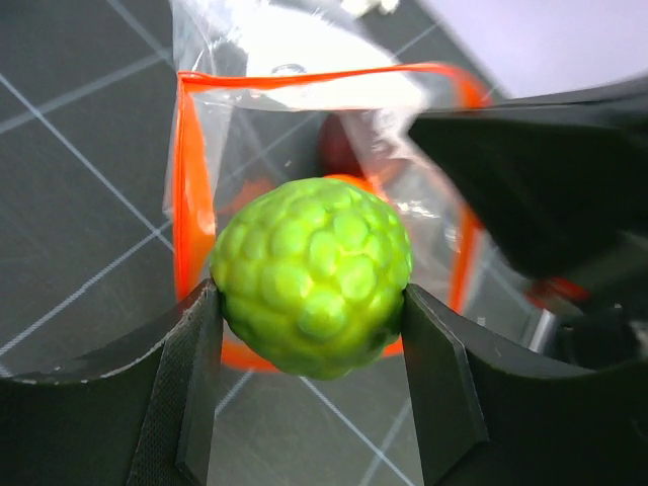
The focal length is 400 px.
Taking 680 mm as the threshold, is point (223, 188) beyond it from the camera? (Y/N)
N
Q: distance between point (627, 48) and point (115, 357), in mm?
Close to 598 mm.
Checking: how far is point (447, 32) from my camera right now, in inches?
About 19.8 in.
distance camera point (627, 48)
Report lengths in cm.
The depth is 45.5 cm.
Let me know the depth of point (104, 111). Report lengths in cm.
It's 27.3 cm away.
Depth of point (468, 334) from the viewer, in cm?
I'd estimate 9.4 cm.
